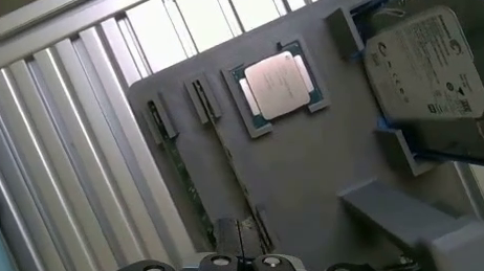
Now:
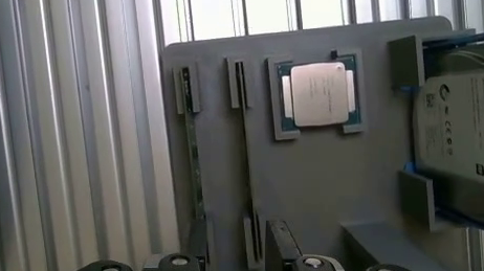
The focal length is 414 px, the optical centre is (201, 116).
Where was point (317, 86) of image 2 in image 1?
[273, 79]
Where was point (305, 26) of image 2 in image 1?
[247, 29]
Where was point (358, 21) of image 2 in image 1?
[293, 8]
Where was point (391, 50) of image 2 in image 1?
[329, 25]
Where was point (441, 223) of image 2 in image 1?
[424, 165]
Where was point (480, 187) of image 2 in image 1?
[438, 124]
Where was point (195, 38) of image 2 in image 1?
[153, 71]
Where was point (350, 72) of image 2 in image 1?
[298, 57]
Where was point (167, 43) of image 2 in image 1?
[129, 84]
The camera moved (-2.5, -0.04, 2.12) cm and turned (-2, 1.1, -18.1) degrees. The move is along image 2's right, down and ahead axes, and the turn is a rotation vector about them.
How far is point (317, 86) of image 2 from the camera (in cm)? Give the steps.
Match in image 1: (273, 79)
Lens distortion: small
Without the rotation = (273, 79) rotated by (2, -1.1, 18.1) degrees = (275, 88)
Parallax in x = 275 - 317 = -42 px
Pixels from centre = 275 - 201 = 74 px
Depth = (focal length * move right - pixels from centre * move ahead) / parallax = (414 * (-2.5) - 74 * 2.12) / (-42) = (-1035 - 156.88) / (-42) = -1191.88 / (-42) = 28.4 cm
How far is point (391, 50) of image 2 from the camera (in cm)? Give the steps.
Match in image 1: (329, 25)
Lens distortion: small
Without the rotation = (329, 25) rotated by (2, -1.1, 18.1) degrees = (345, 54)
Parallax in x = 345 - 391 = -46 px
Pixels from centre = 345 - 201 = 144 px
Depth = (focal length * move right - pixels from centre * move ahead) / parallax = (414 * (-2.5) - 144 * 2.12) / (-46) = (-1035 - 305.28) / (-46) = -1340.28 / (-46) = 29.1 cm
